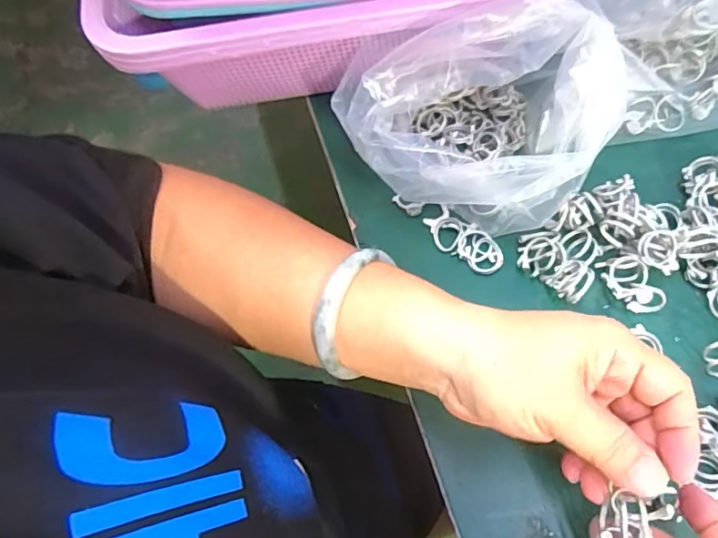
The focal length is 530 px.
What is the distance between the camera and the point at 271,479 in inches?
9.08

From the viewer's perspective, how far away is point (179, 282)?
0.933 ft

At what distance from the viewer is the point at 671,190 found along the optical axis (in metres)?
0.341

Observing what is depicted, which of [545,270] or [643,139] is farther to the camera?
[643,139]

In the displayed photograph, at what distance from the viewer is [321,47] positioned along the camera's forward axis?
0.345 m

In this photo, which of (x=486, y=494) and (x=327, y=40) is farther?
(x=327, y=40)

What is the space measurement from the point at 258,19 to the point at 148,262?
0.155 m

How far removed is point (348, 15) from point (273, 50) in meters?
0.050

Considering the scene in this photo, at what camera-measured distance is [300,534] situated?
230 millimetres

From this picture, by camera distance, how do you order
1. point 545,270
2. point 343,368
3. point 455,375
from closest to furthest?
point 455,375
point 343,368
point 545,270

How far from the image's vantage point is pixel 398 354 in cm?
24.3

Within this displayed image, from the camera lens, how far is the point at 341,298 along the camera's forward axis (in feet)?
0.833

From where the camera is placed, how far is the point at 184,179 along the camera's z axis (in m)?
0.302

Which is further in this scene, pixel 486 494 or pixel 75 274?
pixel 486 494

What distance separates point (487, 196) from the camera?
1.000 feet

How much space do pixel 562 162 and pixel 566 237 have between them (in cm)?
6.6

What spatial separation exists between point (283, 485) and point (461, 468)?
10.7cm

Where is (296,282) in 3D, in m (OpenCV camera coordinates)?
(-0.027, 0.007, 0.263)

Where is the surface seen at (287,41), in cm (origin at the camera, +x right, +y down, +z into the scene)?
(-3.8, -13.3, 33.0)

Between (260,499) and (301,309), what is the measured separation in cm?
8.6

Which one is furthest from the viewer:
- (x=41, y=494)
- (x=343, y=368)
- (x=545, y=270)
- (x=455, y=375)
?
(x=545, y=270)

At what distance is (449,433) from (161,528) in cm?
16.5

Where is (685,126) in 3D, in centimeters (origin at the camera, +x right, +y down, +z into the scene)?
(23.6, -10.3, 35.4)
